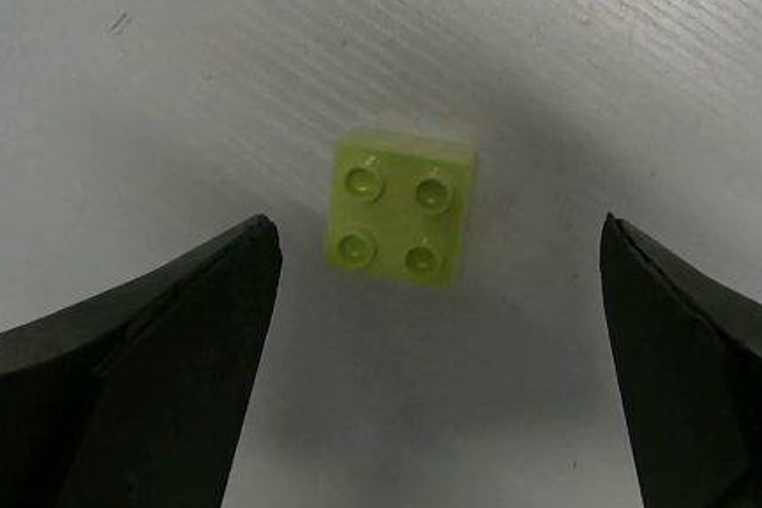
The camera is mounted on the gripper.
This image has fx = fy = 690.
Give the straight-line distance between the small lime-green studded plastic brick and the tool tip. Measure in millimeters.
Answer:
17
